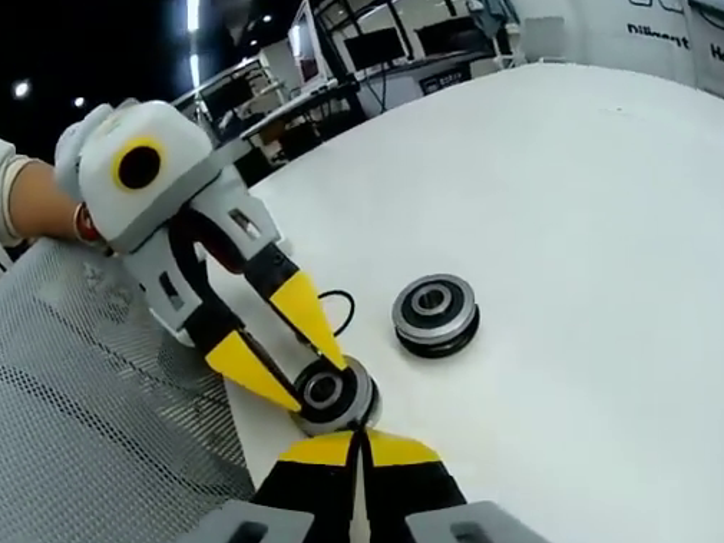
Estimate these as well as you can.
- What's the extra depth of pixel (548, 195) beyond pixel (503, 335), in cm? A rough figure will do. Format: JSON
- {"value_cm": 7}
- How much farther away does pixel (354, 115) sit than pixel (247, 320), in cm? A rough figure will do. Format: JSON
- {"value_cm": 63}
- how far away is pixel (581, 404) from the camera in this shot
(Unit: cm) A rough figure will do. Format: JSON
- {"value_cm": 9}
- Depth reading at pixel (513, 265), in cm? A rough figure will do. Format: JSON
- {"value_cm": 17}
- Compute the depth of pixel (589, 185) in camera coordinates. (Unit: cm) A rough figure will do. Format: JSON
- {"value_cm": 19}
